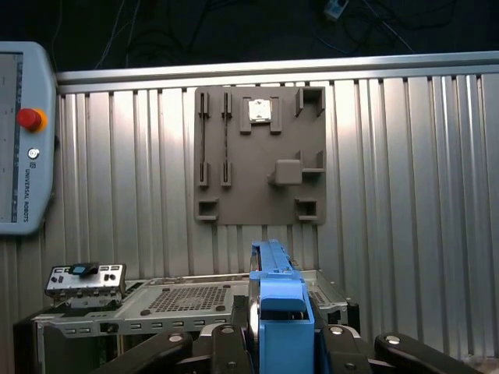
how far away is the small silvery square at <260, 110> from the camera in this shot 476 millimetres from the camera.
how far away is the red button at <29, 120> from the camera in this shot 445 millimetres from the camera.
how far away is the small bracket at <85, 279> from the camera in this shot 360 millimetres from the camera.
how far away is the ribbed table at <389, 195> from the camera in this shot 489 millimetres from the camera.
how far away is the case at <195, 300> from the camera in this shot 368 millimetres from the camera.
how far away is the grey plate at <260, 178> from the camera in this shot 485 millimetres from the camera.
